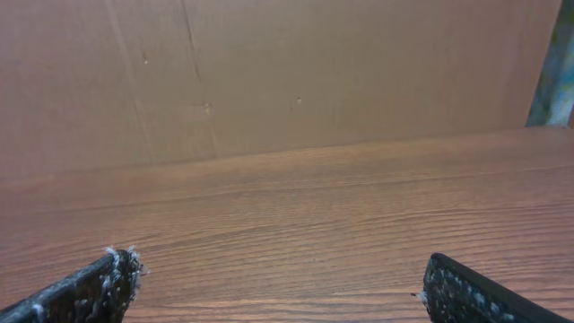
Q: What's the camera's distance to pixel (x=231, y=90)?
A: Somewhere near 595mm.
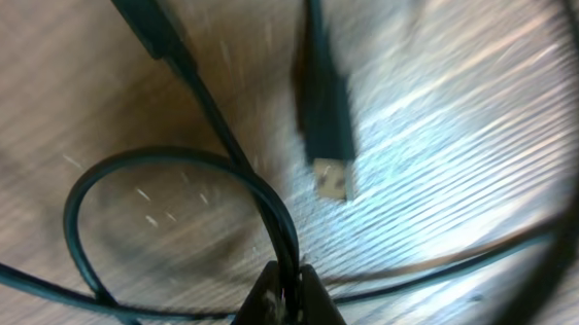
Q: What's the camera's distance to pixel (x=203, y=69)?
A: Somewhere near 93mm.
